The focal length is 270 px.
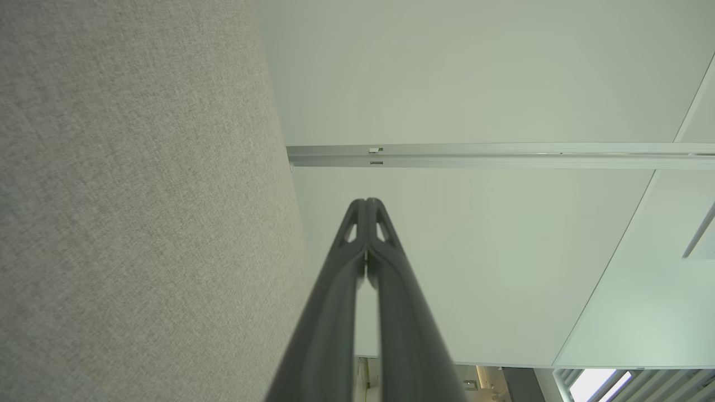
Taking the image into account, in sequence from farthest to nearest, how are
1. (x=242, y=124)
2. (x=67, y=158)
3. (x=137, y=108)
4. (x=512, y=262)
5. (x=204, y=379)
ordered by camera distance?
(x=512, y=262) → (x=242, y=124) → (x=204, y=379) → (x=137, y=108) → (x=67, y=158)

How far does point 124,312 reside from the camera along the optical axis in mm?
147

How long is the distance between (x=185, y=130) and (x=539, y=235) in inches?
35.44

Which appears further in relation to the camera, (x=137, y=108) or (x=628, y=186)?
(x=628, y=186)

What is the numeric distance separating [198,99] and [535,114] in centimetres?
65.9

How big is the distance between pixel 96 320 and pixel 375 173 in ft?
2.139

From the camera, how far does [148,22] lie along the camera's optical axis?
0.159 metres

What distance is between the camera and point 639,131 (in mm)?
588

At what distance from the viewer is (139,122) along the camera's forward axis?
15.5 cm

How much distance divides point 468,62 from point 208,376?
64.6cm

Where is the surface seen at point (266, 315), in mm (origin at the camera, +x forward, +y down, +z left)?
(318, 143, 107)

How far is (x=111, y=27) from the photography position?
0.136 m

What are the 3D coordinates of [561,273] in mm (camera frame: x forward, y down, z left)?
(866, 258, -659)

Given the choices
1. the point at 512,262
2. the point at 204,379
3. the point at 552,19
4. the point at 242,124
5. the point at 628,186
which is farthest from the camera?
the point at 512,262

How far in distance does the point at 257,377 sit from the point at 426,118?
1.887 ft

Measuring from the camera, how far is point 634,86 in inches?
21.23

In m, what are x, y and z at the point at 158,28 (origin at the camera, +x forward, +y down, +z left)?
(0.167, -0.105, 0.126)

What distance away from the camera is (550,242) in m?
0.801

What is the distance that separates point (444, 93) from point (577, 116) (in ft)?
0.982

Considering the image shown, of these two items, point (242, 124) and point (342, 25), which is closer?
point (242, 124)

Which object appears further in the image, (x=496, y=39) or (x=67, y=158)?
(x=496, y=39)

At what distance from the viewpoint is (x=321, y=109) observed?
2.168 feet

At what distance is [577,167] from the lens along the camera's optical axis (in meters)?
0.655
